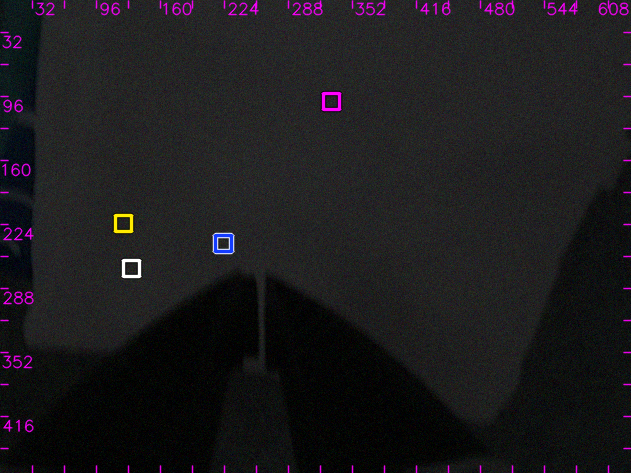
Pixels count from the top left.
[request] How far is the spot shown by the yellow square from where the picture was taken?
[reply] 185 millimetres
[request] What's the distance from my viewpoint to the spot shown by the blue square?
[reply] 192 millimetres
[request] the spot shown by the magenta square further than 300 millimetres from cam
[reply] no
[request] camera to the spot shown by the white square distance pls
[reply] 189 millimetres
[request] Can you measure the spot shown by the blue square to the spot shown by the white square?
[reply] 29 millimetres
